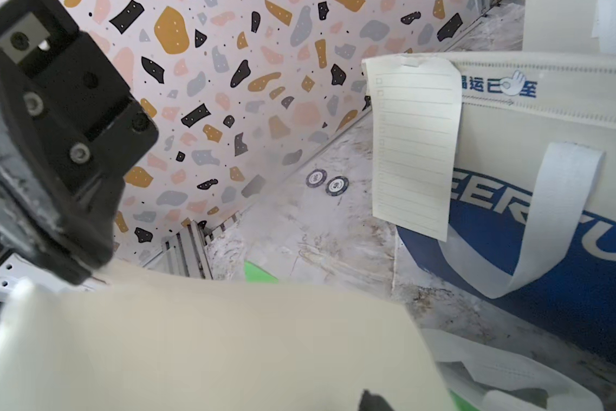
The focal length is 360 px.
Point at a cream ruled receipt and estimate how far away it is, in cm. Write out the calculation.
Position in the image: (414, 82)
Edges: (411, 55), (421, 233)
Size in the image = sqrt((421 - 411)^2 + (233 - 55)^2) = 178 px
Real size ≈ 13.6 cm
Depth = focal length * real size / size in the image = 360 * 13.6 / 178 = 27.5 cm
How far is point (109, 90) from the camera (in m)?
0.15
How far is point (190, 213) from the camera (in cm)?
77.7
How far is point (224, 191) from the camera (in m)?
0.77
